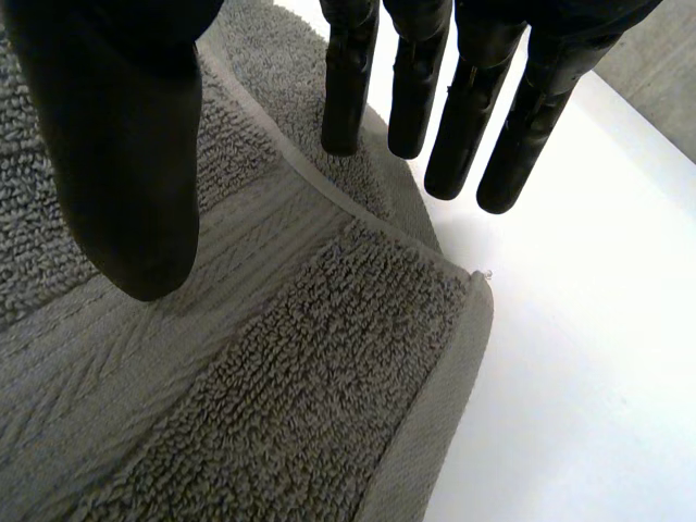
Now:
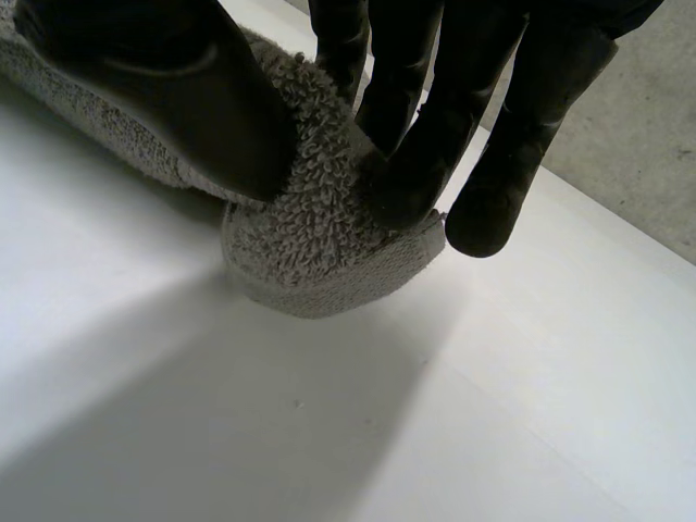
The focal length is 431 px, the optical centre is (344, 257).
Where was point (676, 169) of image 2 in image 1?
out of view
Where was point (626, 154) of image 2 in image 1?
out of view
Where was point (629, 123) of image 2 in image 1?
out of view
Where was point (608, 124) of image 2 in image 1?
out of view
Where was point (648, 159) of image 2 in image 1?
out of view
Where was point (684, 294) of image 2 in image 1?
out of view
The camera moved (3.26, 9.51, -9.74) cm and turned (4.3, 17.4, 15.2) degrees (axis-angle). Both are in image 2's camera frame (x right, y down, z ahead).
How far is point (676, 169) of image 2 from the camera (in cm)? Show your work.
In image 1: out of view, so can't triangulate
Estimated depth ≈ 55.2 cm
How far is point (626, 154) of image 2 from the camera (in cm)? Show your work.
In image 1: out of view, so can't triangulate
Estimated depth ≈ 57.5 cm
